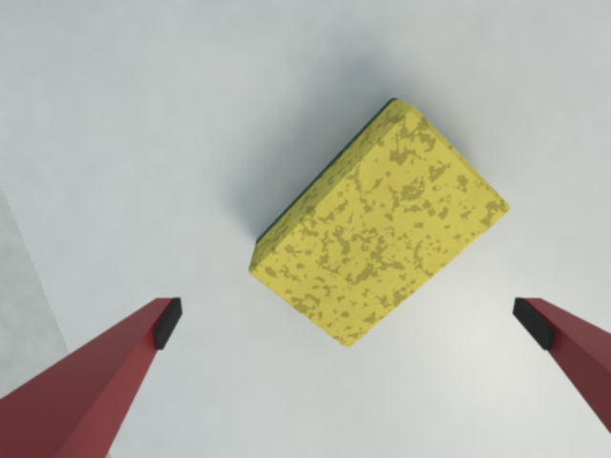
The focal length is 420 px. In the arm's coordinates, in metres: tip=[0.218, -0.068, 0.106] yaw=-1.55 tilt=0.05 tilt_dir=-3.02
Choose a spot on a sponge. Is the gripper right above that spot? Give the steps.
Sponge: at (375, 224)
Where the gripper would land: (334, 228)
Offset right in the picture ≈ 0.016 m
Offset up in the picture ≈ 0.002 m
Picture right, in the arm's axes = (cos(yaw), sin(yaw)) = (cos(-1.55), sin(-1.55)) = (0.021, -1.000)
Picture up, in the arm's axes = (-sin(yaw), cos(yaw)) = (1.000, 0.021)
Move = offset right · picture right + offset up · picture up = 0.016 · (0.021, -1.000) + 0.002 · (1.000, 0.021) = (0.002, -0.016) m
New position = tip + move = (0.218, -0.068) + (0.002, -0.016) = (0.220, -0.084) m
Distance to move = √(0.002² + (-0.016)²) = 0.016 m
Lined up (within 0.02 m)? 0.016 < 0.02, so yes
